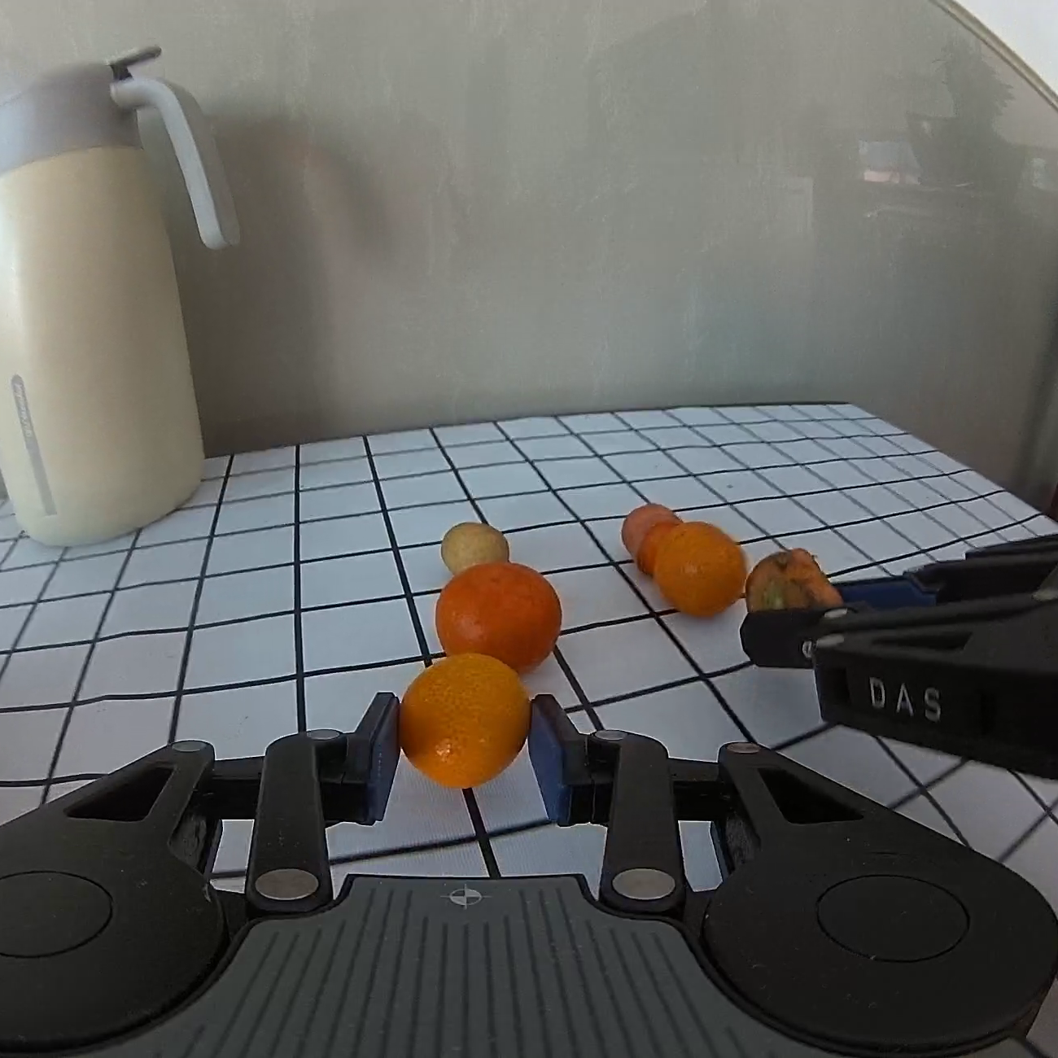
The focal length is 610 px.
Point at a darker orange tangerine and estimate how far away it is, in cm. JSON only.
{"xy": [497, 617], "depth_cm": 19.3}
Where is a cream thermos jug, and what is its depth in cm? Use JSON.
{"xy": [87, 325], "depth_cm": 24.6}
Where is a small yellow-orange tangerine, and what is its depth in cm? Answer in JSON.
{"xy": [464, 720], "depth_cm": 13.5}
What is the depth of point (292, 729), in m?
0.190
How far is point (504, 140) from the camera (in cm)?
36.1
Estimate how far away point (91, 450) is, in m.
0.271
